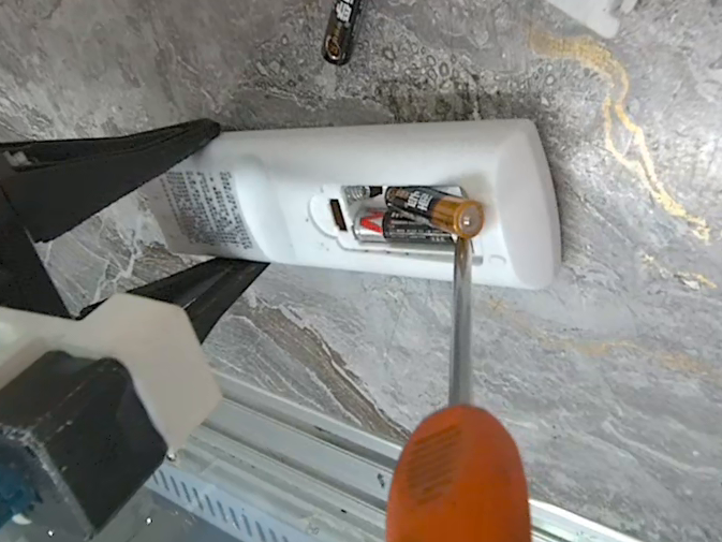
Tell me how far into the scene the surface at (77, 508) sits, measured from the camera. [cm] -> It's roughly 17.4 centimeters from the lens.
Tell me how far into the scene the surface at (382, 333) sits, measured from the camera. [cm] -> It's roughly 29.7 centimeters from the lens.
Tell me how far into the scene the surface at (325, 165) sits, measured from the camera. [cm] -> It's roughly 23.6 centimeters from the lens.
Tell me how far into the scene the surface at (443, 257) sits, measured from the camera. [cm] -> It's roughly 22.4 centimeters from the lens.
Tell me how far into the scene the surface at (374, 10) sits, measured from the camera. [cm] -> It's roughly 22.2 centimeters from the lens.
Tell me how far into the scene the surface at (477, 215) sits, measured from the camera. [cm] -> It's roughly 20.5 centimeters from the lens.
